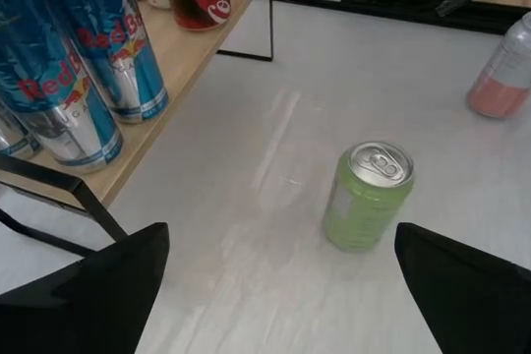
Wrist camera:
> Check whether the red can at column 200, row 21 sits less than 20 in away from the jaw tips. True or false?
True.
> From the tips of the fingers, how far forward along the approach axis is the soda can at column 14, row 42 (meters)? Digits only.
0.07
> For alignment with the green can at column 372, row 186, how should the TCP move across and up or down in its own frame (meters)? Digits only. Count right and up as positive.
[0.09, -0.04]
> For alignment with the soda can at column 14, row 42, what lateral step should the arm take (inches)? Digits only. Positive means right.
-5
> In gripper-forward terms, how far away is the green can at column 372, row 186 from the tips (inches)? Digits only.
6
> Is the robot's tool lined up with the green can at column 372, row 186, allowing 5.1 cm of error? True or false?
False.
